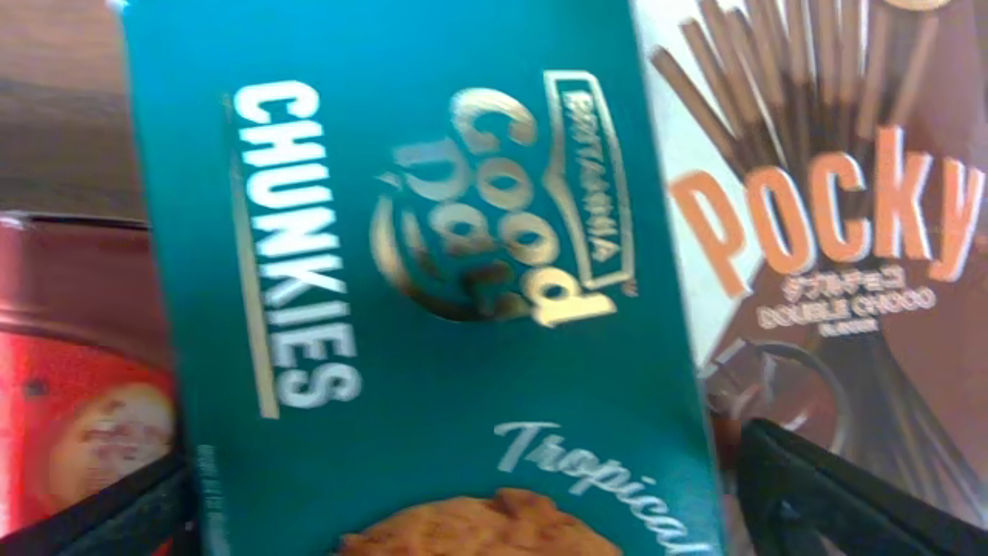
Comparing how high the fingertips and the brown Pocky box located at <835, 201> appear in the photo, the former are lower.
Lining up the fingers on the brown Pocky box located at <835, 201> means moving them 2.7 inches to the right and 1.7 inches up.
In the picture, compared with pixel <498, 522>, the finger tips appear higher.
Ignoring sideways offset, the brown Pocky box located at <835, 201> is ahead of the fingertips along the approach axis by 1.0 inches.
